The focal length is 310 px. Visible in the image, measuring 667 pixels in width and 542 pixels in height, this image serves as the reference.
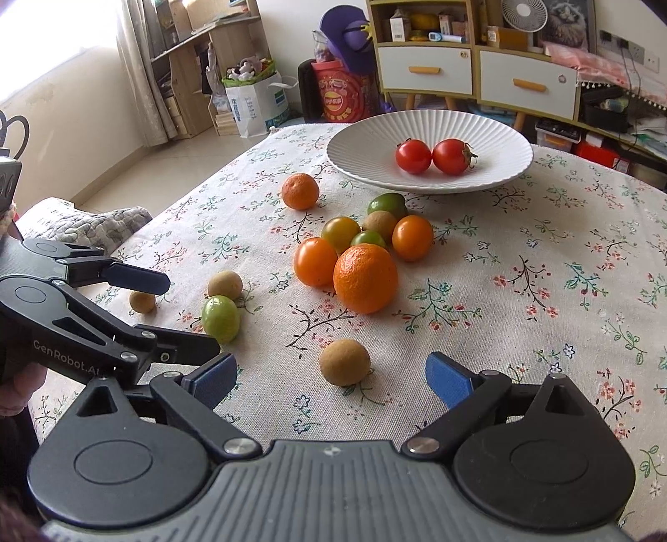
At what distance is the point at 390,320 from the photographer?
7.41 inches

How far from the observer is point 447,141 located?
0.263m

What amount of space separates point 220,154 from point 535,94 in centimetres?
144.6

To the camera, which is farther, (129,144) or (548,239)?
(129,144)

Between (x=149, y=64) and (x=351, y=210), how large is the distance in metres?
2.197

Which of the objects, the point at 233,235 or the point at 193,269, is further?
the point at 233,235

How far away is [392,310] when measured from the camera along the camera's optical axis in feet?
0.635

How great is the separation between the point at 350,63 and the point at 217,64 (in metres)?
0.774

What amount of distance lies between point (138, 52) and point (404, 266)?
2.314 meters

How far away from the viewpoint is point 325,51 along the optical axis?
3.619 feet

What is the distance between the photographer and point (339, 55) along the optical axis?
102.8 centimetres

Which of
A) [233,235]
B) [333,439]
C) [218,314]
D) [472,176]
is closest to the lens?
[333,439]

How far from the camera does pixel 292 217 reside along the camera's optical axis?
0.290 metres

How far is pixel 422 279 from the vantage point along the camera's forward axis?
0.673 feet

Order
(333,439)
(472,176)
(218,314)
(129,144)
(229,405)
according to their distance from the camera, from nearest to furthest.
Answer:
(333,439)
(229,405)
(218,314)
(472,176)
(129,144)

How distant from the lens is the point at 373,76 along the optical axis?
116.7 cm

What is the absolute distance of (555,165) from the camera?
27.8 centimetres

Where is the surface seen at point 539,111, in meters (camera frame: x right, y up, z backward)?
(0.720, 0.592, -0.769)

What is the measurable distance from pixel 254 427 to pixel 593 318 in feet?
0.742

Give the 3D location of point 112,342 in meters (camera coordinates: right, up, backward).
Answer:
(-0.085, -0.023, -0.098)

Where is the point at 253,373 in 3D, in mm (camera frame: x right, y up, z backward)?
(-47, -55, -181)

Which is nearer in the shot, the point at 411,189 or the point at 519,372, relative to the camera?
the point at 519,372

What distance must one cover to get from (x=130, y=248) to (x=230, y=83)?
54.45 inches
